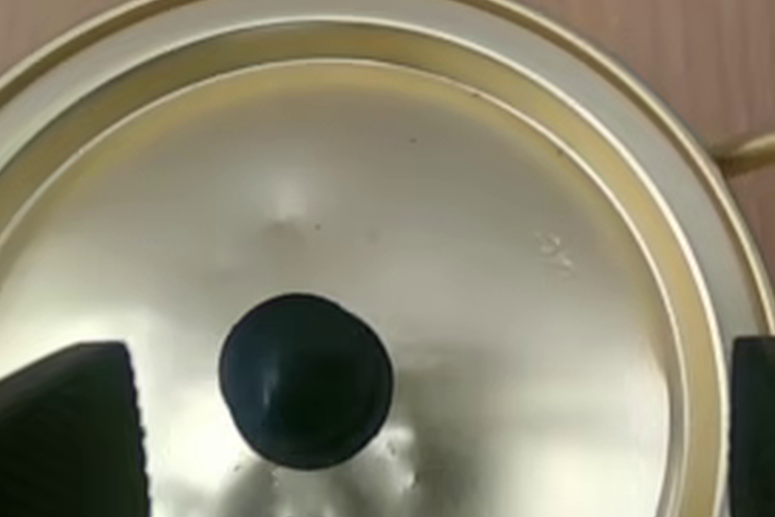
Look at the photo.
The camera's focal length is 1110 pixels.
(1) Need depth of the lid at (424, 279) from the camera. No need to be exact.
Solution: around 20 cm
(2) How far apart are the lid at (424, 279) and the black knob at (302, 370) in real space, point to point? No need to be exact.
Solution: around 4 cm
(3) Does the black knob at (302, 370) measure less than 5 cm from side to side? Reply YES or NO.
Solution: YES
